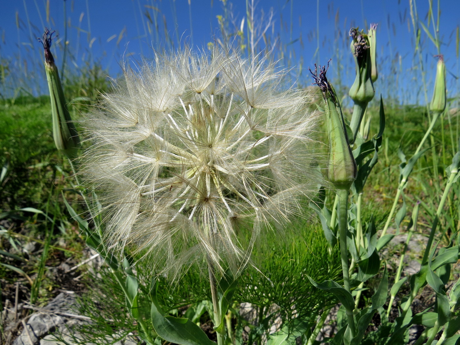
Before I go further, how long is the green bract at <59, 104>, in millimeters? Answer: 60 mm
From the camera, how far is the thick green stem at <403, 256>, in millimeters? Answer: 232 mm
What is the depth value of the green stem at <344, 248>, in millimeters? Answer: 159 mm
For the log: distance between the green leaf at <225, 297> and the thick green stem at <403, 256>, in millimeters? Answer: 119 mm
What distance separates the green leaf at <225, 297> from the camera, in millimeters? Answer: 170 mm
